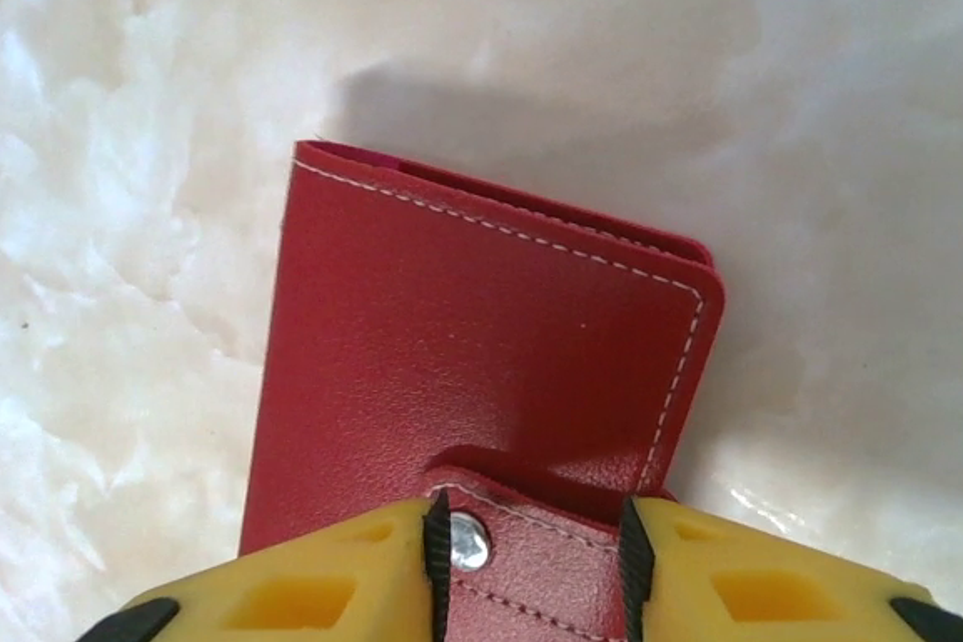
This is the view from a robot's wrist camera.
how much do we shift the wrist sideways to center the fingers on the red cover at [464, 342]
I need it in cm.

left: 1.1

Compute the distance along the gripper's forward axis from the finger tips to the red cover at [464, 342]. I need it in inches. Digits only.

0.7

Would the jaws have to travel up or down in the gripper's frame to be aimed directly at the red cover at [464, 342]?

up

